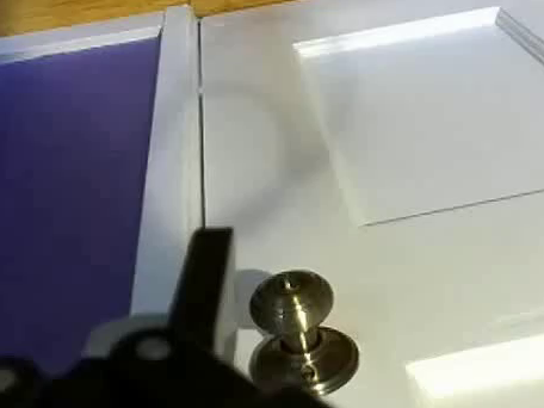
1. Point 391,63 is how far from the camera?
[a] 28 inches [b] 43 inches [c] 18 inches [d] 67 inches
b
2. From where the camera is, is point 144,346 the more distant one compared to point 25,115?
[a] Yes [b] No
b
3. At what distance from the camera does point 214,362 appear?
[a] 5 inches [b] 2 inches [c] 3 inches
a
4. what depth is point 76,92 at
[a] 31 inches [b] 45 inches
b
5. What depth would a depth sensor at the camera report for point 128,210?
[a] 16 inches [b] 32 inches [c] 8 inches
b
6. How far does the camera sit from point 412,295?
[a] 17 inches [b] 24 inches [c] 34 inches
b
